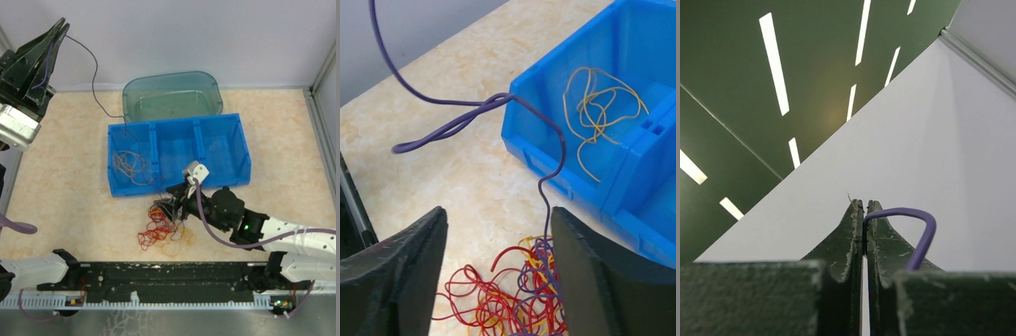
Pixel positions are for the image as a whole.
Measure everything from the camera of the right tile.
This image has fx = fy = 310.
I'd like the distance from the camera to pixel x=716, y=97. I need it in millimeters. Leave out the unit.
1156
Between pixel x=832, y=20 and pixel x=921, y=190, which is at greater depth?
pixel x=832, y=20
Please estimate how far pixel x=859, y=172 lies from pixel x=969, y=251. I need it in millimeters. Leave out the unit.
332
